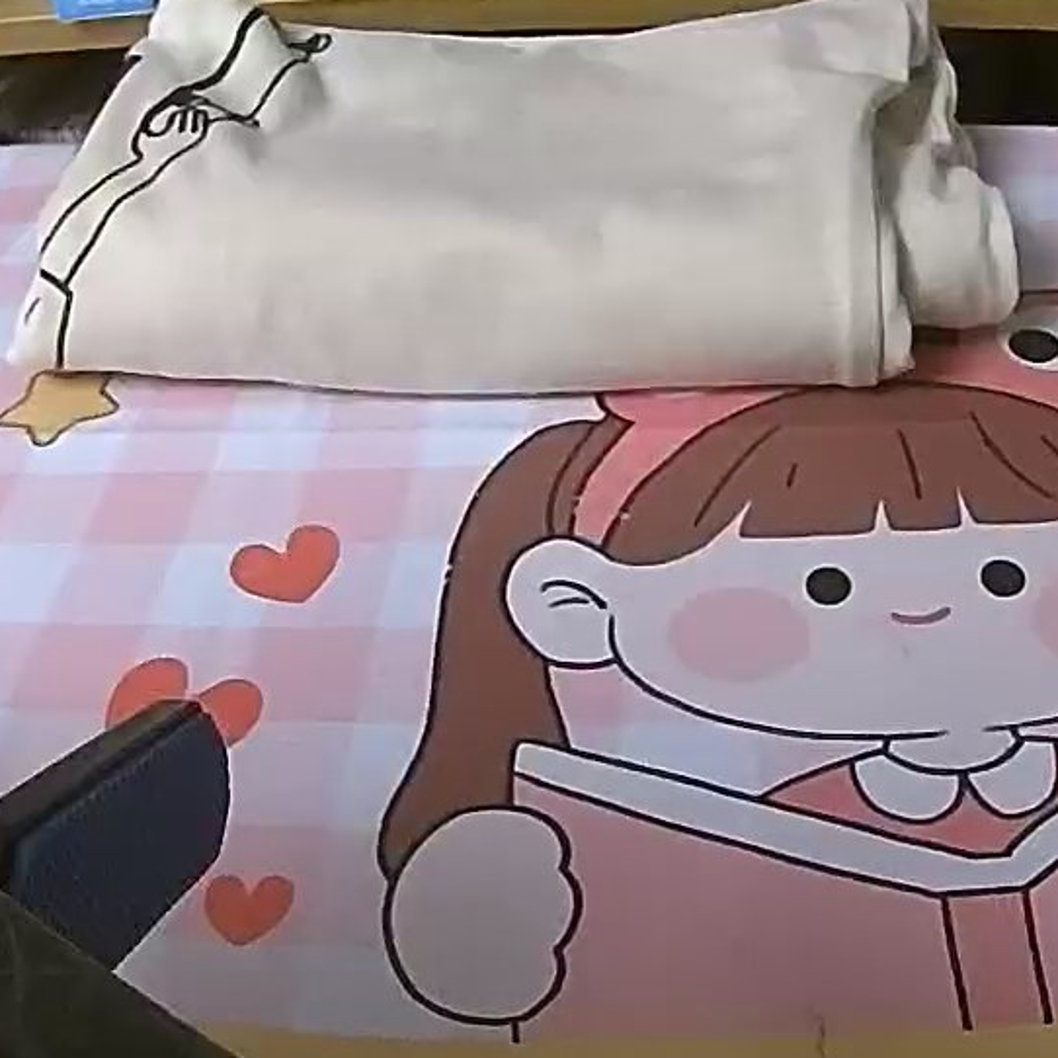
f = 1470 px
Going by the picture, should the cream garment at <766, 198> be shifted right or left to make it less off-centre?
(a) right
(b) left
b

Is the cream garment at <766, 198> neither right of the centre nor in the exact middle of the photo?
(a) no
(b) yes
a

